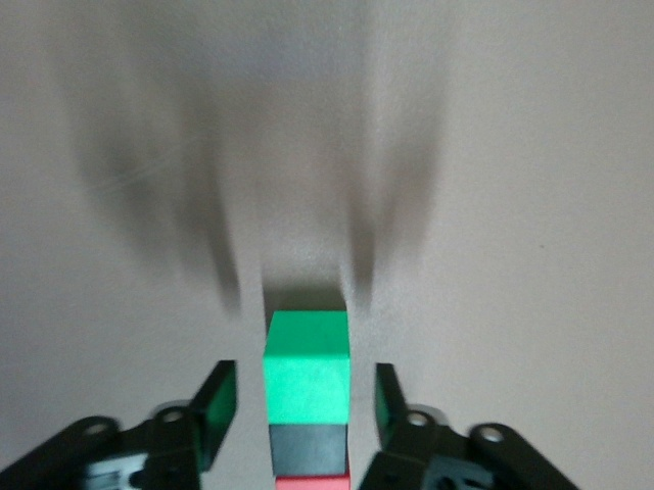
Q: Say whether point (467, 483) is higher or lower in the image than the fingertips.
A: lower
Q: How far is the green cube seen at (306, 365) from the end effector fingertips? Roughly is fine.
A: 3 cm
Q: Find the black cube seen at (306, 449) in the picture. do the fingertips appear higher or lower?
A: higher
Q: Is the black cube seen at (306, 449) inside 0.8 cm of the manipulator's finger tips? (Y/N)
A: N
